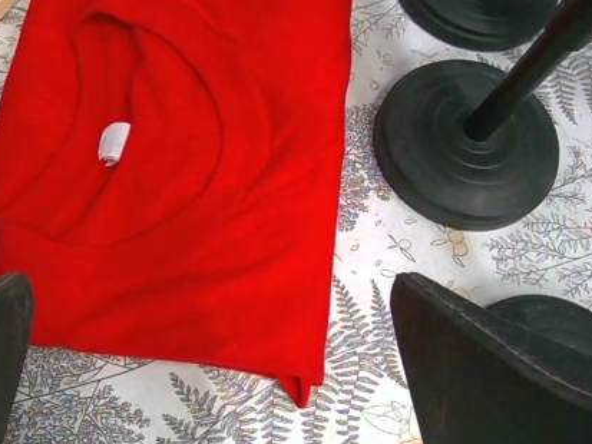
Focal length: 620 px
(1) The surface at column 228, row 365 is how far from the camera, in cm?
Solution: It's 31.2 cm away.
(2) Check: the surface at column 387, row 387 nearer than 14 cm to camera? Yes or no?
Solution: no
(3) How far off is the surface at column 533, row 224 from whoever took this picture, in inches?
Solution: I'd estimate 15.1 in.
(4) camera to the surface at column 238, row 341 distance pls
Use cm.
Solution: It's 31.0 cm away.
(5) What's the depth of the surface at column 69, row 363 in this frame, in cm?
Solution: Estimated at 31.1 cm.
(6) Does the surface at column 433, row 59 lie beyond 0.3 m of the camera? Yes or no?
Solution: yes
